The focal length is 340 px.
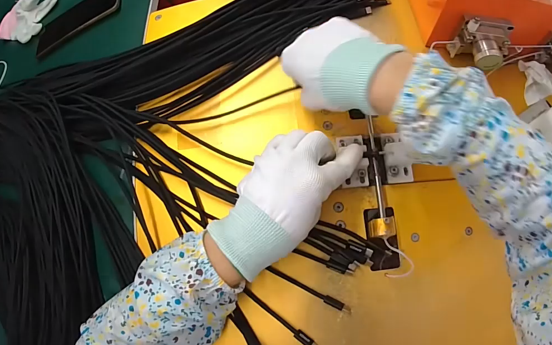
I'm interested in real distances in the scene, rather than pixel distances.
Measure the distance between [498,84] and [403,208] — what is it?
212 millimetres

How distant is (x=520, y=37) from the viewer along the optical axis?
0.983ft

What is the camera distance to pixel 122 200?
351 millimetres

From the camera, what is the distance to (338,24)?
27.1 centimetres

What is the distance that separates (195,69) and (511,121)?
12.41 inches

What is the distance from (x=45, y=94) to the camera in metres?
0.384

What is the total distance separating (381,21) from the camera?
14.91 inches

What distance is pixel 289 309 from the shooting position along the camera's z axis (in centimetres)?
30.4

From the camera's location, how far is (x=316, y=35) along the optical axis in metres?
0.269

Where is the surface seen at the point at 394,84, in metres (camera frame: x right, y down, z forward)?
(0.078, -0.063, 0.219)

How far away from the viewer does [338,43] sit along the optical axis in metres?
0.253

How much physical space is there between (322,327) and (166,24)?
40.8 centimetres

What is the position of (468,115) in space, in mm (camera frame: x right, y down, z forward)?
(119, -42, 192)

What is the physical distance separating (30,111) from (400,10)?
50.4cm

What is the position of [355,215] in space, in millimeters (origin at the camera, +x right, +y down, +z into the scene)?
(76, 40, 320)

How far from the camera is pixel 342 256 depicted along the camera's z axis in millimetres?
306
